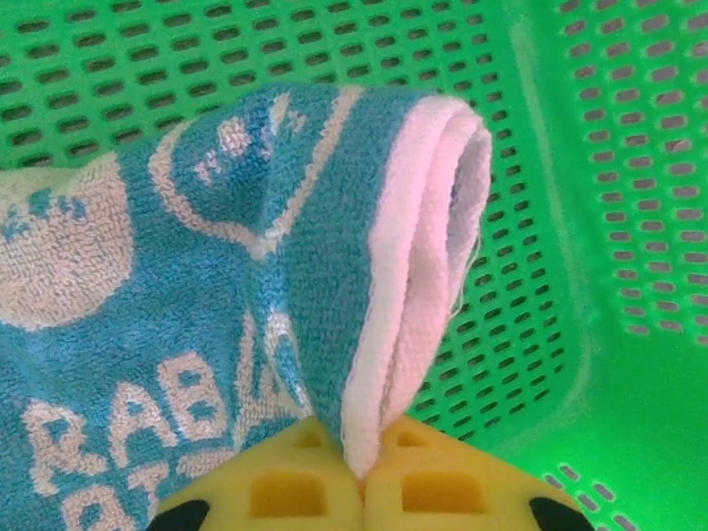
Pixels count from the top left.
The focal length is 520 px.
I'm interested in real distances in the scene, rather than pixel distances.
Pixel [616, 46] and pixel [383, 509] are 5.9 inches apart.
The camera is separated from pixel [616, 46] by 5.9 inches.
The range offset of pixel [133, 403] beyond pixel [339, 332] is 2.4 inches.
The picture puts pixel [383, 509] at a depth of 2.5 inches.
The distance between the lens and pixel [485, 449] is 7.5 inches.
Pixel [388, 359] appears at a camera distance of 3.0 inches.
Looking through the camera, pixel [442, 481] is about 2.9 inches away.
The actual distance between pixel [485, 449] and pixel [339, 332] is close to 5.4 inches.
